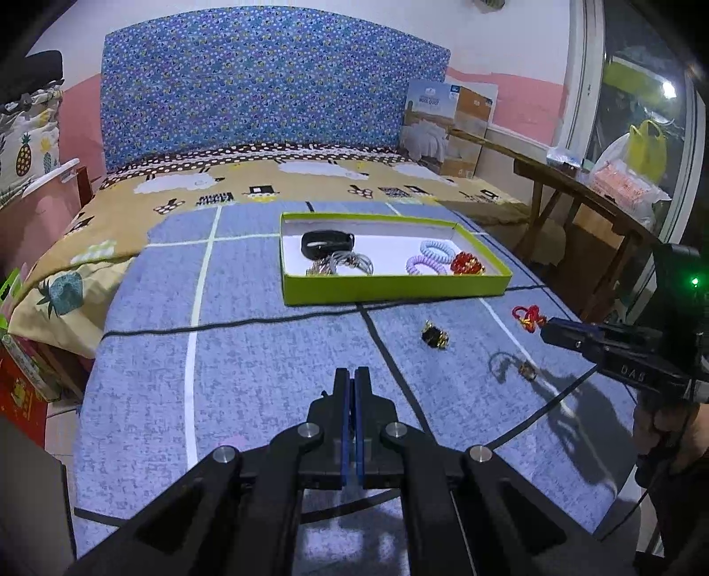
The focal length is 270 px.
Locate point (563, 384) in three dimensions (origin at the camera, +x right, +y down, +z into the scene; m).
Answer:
(0.225, 0.085, 0.215)

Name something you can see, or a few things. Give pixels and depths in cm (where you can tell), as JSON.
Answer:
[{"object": "cardboard box", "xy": [428, 110], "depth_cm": 113.7}, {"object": "wooden table", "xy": [576, 191]}, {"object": "blue patterned headboard", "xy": [266, 89], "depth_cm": 97.9}, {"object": "black case", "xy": [327, 244], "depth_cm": 31.1}, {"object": "green box", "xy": [390, 288], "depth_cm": 26.6}, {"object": "red cord bracelet", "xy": [527, 317]}]

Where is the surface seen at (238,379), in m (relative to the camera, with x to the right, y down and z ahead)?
(-0.082, 0.055, 0.183)

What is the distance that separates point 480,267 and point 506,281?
0.131 ft

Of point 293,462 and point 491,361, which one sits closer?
point 293,462

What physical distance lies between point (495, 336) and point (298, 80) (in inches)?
56.42

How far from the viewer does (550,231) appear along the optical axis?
91.0 centimetres

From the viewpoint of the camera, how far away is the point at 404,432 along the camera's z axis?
0.252 feet

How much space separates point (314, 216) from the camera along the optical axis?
0.354 m

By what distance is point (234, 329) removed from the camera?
0.715 feet

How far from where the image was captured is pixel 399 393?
0.634 feet

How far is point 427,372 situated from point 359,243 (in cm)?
21.4

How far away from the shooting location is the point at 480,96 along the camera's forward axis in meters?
0.982

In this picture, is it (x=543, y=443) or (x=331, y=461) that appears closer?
(x=331, y=461)

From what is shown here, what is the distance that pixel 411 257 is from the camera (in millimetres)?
336

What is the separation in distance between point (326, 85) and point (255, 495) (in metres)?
1.565

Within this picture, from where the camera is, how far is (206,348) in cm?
19.8

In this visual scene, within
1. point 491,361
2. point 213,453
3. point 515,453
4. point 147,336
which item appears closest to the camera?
point 213,453
